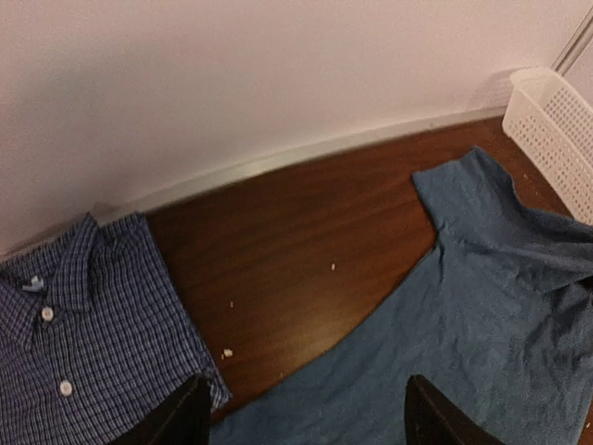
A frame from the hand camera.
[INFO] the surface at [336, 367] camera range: 27.8 centimeters
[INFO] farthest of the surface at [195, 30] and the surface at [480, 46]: The surface at [480, 46]
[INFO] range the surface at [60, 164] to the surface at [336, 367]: 33.8 centimeters
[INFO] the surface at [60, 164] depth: 23.9 centimeters
